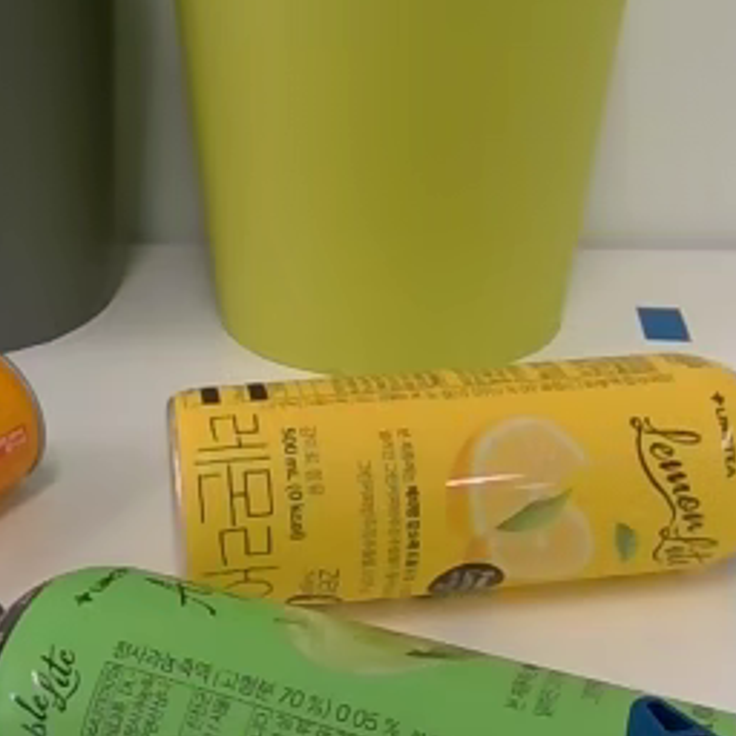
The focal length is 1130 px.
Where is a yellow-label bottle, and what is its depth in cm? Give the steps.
Position in the image: (590, 467)
Opposite edges: (522, 366), (538, 581)
Size in pixels = sqrt((538 - 522)^2 + (581 - 366)^2) = 216 px
Physical size ≈ 6.0 cm
Depth = focal length * physical size / size in pixels = 1130 * 6.0 / 216 = 31.4 cm
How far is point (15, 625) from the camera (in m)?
0.233
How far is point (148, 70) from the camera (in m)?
0.578
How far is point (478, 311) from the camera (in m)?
0.457
